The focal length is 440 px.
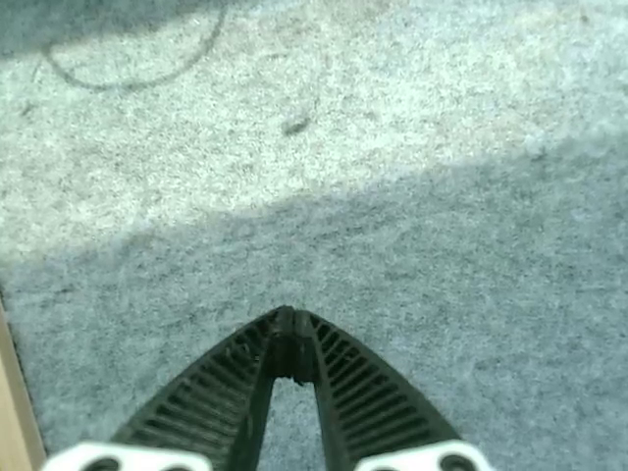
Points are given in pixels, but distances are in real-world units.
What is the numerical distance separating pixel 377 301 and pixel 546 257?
0.224 feet

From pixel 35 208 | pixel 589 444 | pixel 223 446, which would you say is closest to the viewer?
pixel 223 446

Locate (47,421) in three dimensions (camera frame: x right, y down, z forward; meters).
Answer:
(-0.103, 0.069, 0.165)

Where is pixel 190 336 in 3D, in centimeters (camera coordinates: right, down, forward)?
(-5.2, 3.9, 17.1)

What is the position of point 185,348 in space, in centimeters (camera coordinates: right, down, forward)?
(-5.3, 4.3, 16.9)

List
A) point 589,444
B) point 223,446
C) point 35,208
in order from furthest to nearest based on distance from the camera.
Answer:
1. point 35,208
2. point 589,444
3. point 223,446

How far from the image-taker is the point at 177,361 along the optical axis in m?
0.168

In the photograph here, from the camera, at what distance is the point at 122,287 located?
177 millimetres

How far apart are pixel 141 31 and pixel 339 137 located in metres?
0.109

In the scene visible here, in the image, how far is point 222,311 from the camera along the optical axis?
0.173m

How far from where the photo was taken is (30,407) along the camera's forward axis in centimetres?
16.3

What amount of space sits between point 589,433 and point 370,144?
0.445 ft

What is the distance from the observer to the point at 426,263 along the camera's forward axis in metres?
0.175

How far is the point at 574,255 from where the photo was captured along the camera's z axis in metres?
0.173

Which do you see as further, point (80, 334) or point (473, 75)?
point (473, 75)

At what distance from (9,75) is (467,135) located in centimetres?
21.2

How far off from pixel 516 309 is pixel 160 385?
138 millimetres

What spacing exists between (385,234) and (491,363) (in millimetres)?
62

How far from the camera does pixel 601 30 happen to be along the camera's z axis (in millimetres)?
200

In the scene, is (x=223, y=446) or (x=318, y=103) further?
(x=318, y=103)

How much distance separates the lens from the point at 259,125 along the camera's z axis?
194 millimetres

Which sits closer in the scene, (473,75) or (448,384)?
(448,384)

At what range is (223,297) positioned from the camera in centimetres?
17.4
